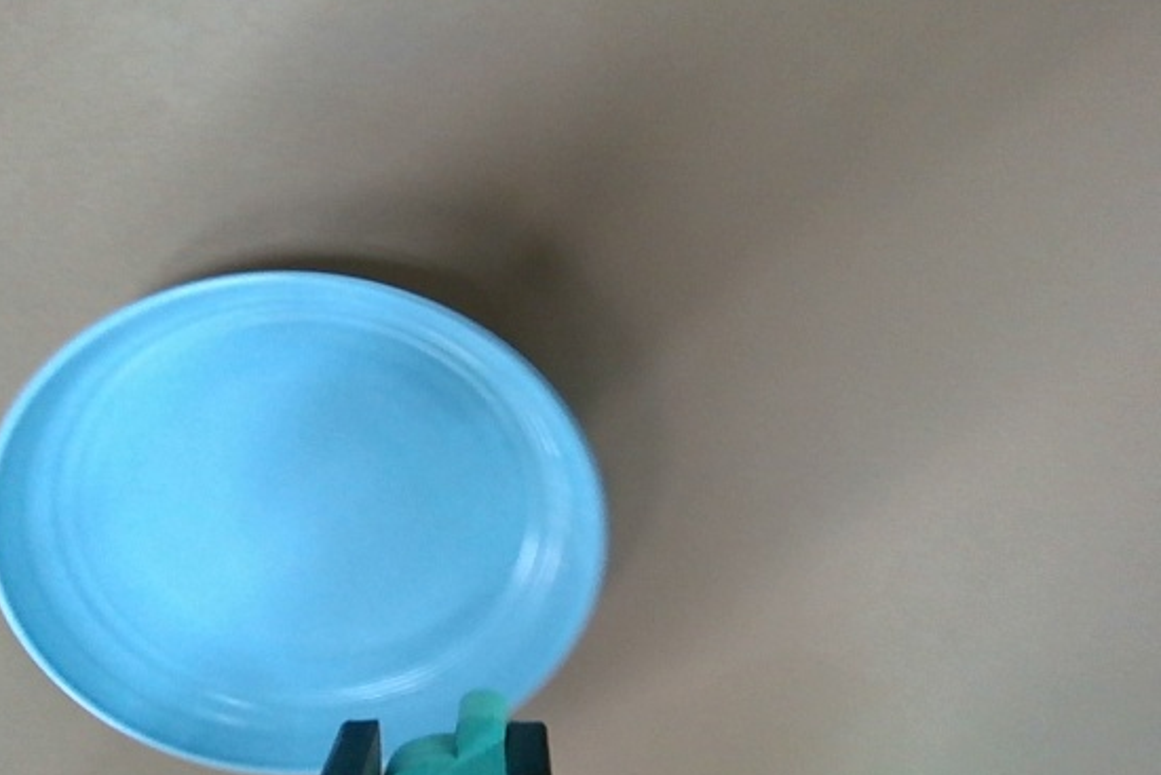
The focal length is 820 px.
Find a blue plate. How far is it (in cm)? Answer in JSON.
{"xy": [286, 507], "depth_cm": 27.8}
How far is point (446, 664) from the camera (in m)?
0.31
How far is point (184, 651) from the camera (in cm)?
29.7
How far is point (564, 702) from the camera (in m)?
0.34
